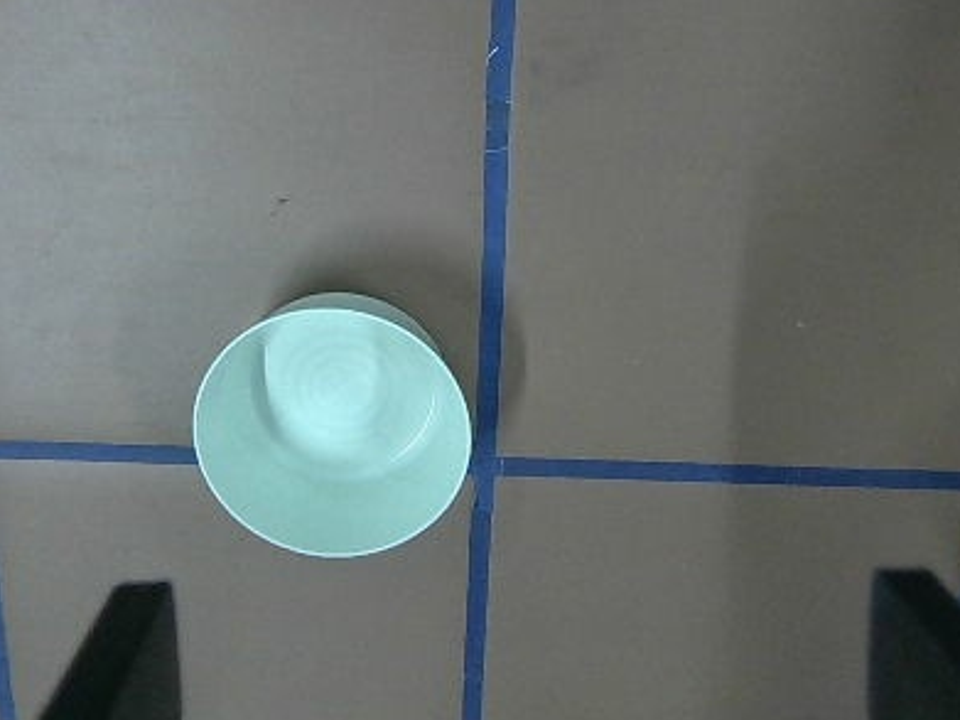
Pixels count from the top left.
the mint-green bowl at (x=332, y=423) approach depth from the jaw tips: 36.2 cm
the mint-green bowl L/R of the jaws: left
